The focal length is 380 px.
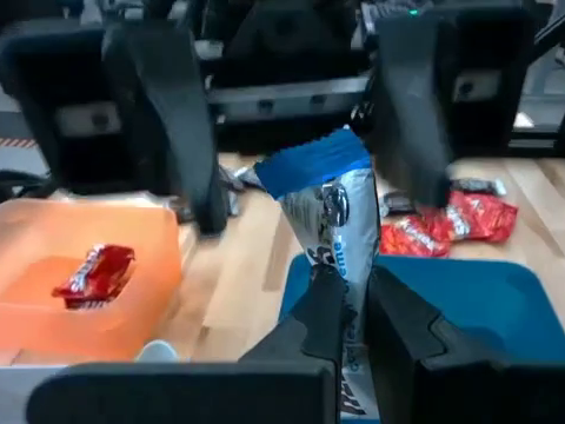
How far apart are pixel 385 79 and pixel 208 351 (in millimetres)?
270

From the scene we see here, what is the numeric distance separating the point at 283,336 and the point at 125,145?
105mm

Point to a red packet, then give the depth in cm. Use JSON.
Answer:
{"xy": [95, 273], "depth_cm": 34.9}

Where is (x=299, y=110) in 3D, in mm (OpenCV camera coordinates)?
(7, -39, 147)

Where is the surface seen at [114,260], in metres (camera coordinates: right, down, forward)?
(-0.152, 0.045, 0.361)

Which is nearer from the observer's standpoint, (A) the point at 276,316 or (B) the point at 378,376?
(B) the point at 378,376

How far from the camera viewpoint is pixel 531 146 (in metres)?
0.533

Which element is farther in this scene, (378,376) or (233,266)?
(233,266)

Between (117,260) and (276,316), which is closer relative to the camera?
(276,316)

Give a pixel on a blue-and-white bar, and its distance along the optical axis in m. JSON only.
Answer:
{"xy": [331, 201], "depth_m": 0.096}

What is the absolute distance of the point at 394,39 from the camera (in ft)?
0.387

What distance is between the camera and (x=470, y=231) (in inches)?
15.75

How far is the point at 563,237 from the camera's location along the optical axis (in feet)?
1.286

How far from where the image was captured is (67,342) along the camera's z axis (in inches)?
11.70

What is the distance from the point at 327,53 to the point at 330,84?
0.011 metres

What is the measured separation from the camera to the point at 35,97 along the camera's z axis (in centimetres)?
13.3

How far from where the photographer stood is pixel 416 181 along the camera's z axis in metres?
0.088

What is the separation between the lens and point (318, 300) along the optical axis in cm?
8.1

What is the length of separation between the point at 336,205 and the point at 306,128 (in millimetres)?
66
